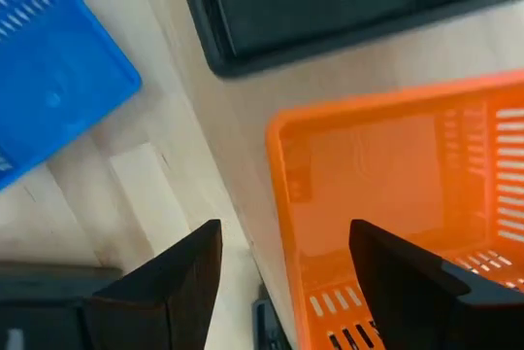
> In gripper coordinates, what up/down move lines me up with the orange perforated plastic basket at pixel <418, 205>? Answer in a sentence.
For the arm to point straight at the orange perforated plastic basket at pixel <418, 205>, its up/down shift in the gripper's own frame is 2.7 centimeters down.
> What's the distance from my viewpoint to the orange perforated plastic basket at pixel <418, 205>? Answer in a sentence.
The z-distance from the camera to the orange perforated plastic basket at pixel <418, 205> is 19.0 centimeters.
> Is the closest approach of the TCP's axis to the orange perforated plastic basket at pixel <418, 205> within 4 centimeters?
no
